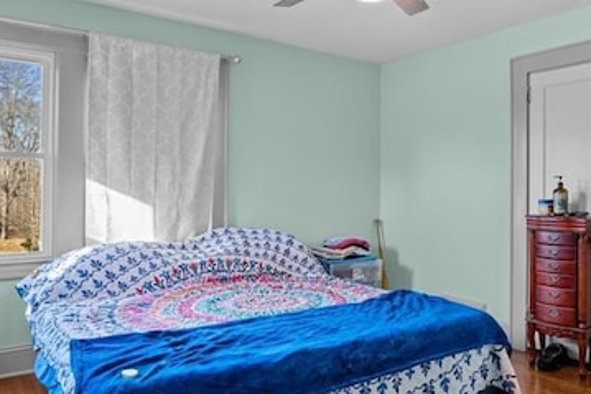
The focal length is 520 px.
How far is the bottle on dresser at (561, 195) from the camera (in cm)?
363.5
